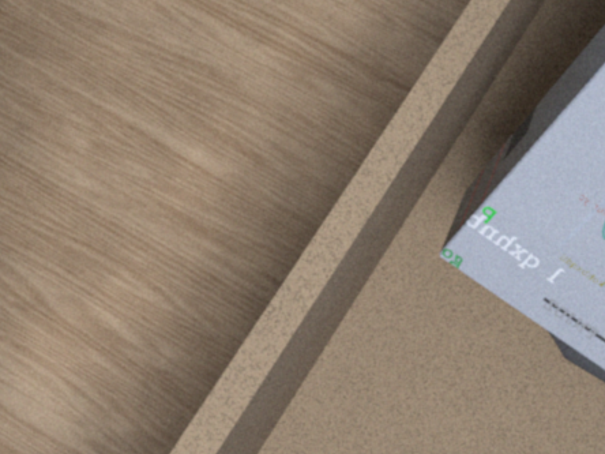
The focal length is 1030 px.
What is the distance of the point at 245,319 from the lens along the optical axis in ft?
1.963

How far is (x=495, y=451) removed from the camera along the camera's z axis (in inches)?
22.74

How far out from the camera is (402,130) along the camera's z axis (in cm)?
40.1

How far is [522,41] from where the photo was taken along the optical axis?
66.8 centimetres

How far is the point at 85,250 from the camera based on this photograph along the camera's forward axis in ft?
1.992
